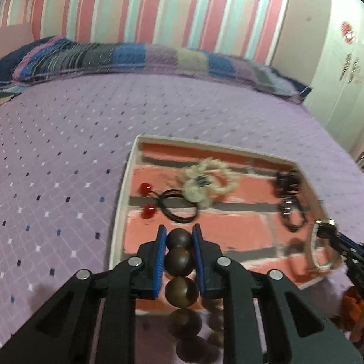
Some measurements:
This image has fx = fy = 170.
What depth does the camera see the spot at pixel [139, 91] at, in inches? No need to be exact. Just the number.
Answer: 20
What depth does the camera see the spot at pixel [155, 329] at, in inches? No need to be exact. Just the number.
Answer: 5
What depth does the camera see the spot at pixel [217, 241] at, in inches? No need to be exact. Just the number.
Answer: 8
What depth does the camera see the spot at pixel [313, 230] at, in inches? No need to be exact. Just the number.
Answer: 7
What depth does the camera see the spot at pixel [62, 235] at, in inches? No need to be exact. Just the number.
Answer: 6
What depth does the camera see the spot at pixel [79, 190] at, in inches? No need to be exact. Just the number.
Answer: 8
